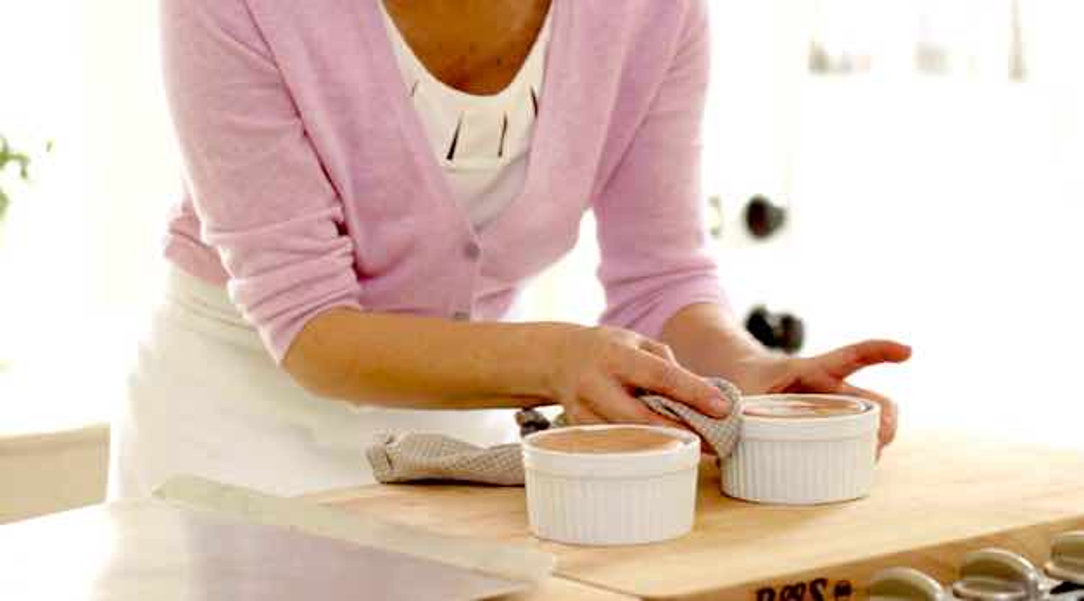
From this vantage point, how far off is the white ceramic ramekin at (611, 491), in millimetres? 1480 millimetres
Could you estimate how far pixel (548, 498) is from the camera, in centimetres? 149.1 centimetres
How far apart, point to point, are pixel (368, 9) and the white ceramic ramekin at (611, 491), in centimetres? 49.8 centimetres
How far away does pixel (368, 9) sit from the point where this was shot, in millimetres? 1826 millimetres
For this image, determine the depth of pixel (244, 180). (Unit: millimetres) 1782 millimetres
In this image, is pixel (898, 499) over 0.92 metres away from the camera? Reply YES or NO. YES
